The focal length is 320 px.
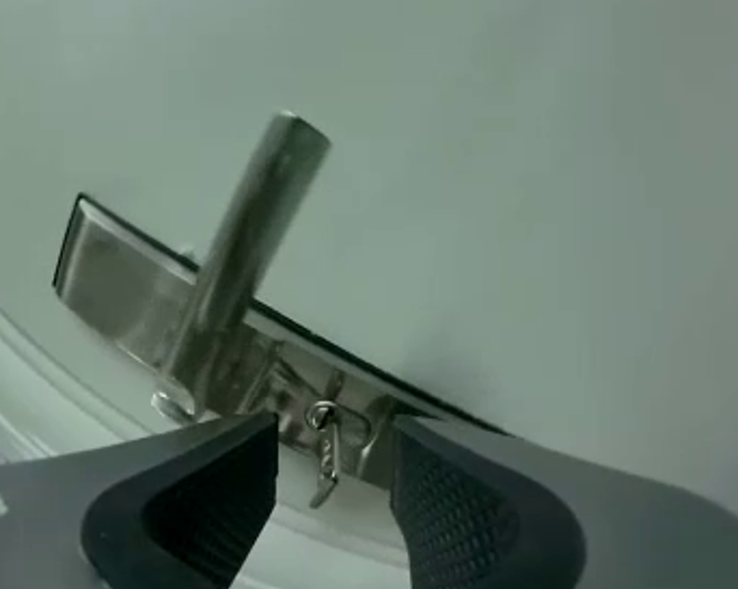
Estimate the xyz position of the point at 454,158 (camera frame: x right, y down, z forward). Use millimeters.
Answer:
(43, -67, 153)

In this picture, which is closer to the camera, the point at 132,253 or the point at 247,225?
the point at 247,225

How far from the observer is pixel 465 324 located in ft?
0.577

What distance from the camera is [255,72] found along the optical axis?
0.137 meters

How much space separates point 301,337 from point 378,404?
0.058 meters

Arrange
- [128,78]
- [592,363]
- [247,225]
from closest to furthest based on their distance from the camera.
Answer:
1. [247,225]
2. [128,78]
3. [592,363]

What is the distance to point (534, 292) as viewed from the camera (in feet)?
0.566

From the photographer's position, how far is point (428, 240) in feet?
0.535

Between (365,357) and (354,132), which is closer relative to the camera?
(354,132)

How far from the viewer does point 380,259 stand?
0.542ft

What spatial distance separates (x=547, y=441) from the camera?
0.199m

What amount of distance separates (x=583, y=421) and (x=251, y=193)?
240mm

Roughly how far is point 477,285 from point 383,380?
0.240 ft

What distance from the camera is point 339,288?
16.8 centimetres

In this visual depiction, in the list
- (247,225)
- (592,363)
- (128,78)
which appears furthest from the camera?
(592,363)

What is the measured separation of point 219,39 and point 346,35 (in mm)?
68

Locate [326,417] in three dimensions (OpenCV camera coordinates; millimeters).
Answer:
(-23, 70, 180)

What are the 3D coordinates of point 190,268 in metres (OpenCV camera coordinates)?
(-0.095, -0.013, 0.159)

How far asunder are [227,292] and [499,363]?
151mm

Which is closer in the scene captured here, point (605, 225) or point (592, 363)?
point (605, 225)

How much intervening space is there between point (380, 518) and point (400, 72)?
11.01 inches

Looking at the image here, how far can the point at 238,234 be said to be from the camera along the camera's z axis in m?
0.100

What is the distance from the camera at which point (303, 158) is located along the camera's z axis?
9.5 cm
